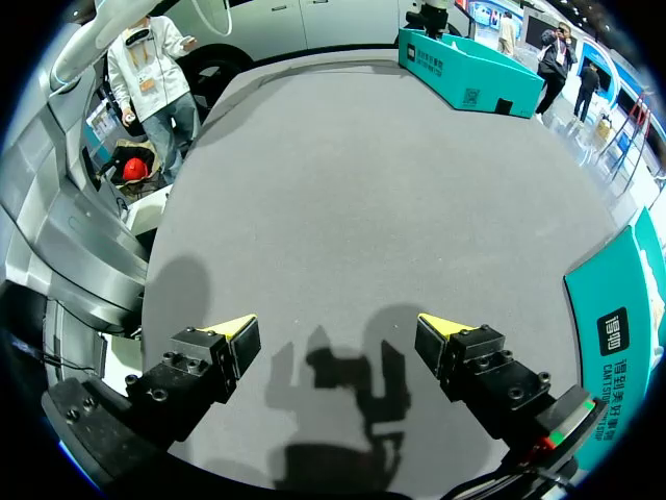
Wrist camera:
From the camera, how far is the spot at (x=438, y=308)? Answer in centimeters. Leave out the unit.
19.9
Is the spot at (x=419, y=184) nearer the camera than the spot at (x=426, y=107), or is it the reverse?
spot at (x=419, y=184)
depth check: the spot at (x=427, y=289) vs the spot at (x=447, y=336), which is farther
spot at (x=427, y=289)
